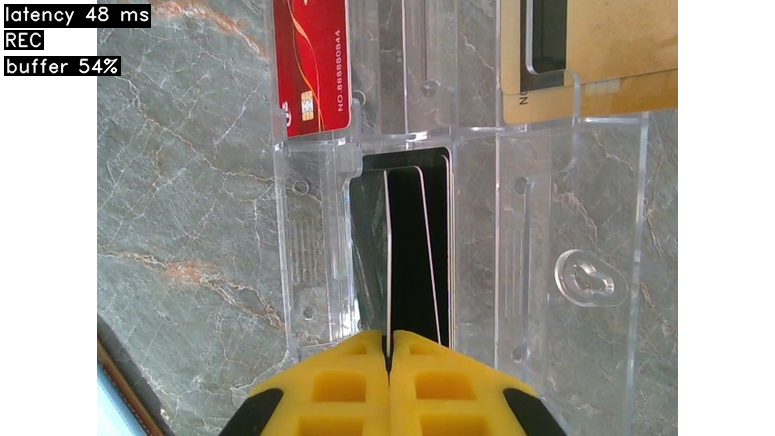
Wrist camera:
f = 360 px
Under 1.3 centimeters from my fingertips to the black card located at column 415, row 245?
nope

